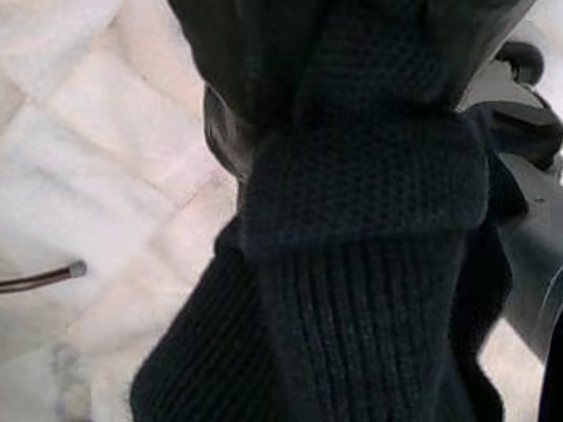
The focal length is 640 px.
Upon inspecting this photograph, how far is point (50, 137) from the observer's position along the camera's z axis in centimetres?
90.2

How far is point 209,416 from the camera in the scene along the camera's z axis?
0.218 feet

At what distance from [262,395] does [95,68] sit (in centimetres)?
84.2

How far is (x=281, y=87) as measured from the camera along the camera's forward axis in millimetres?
67

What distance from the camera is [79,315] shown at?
1.059 m

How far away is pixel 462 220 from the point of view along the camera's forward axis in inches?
2.40

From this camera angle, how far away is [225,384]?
67mm

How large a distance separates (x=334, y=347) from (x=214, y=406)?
16mm

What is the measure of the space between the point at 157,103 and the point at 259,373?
821 mm

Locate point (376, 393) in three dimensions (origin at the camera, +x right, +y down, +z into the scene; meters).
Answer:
(0.009, 0.017, 0.059)

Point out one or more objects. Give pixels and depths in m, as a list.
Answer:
- knit cloth (364,183): 0.059 m

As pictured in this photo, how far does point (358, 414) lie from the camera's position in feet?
0.195

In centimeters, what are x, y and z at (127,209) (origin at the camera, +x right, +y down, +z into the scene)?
(-22.9, -0.2, 94.1)

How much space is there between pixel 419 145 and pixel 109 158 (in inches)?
34.81

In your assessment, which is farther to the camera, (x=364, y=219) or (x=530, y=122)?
(x=530, y=122)

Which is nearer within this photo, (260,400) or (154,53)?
(260,400)

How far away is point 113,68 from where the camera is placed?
839mm

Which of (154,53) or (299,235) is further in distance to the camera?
(154,53)
